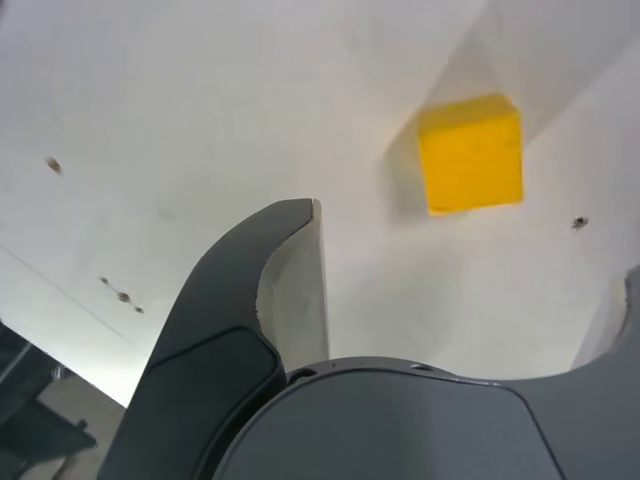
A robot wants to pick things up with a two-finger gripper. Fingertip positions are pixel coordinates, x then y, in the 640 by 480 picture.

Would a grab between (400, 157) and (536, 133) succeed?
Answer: Yes

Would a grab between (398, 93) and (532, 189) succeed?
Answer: Yes

